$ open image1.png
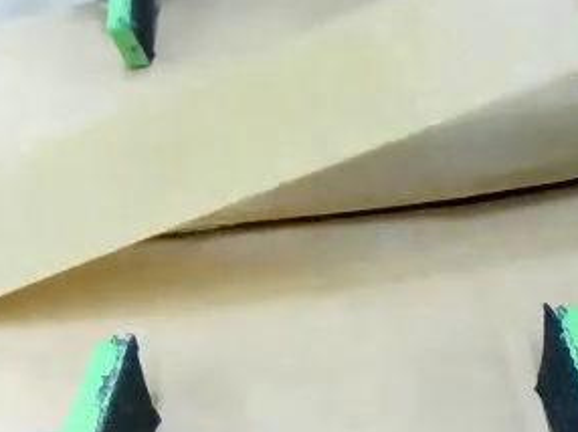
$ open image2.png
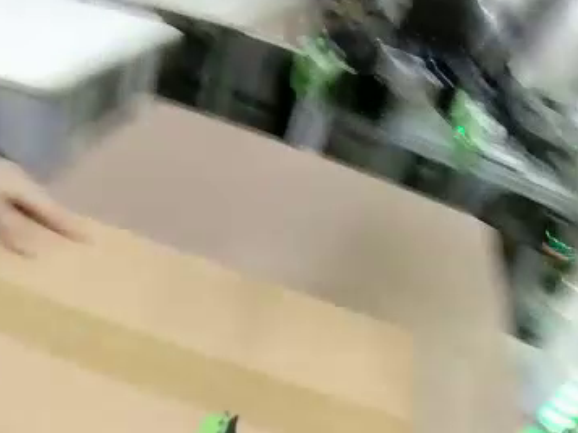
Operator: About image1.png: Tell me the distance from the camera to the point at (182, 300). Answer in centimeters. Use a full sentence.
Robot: Looking through the camera, the point at (182, 300) is about 18.1 centimeters away.
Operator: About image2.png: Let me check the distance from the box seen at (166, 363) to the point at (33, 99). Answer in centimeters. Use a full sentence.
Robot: A straight line from the box seen at (166, 363) to the point at (33, 99) would be 90.4 centimeters long.
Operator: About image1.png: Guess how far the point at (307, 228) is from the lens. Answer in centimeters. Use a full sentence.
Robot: Measured from the camera, the point at (307, 228) is 19.0 centimeters away.
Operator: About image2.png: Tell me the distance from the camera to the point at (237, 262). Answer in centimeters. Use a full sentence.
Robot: The depth at the point at (237, 262) is 65.2 centimeters.
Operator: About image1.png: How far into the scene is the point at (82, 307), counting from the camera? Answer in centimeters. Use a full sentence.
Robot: The range from the camera to the point at (82, 307) is 18.4 centimeters.
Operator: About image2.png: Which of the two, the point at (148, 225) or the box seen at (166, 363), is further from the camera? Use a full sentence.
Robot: Comparing the box seen at (166, 363) and the point at (148, 225), the more distant object is the point at (148, 225).
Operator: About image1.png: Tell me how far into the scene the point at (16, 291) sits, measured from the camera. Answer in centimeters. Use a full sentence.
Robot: Relative to the camera, the point at (16, 291) sits at a depth of 19.0 centimeters.
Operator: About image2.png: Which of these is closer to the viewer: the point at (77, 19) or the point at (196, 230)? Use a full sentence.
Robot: For the point at (77, 19) versus the point at (196, 230), closer to the camera is the point at (196, 230).
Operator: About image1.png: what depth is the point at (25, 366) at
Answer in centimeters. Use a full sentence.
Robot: Along the camera's viewing axis, the point at (25, 366) is 17.2 centimeters out.
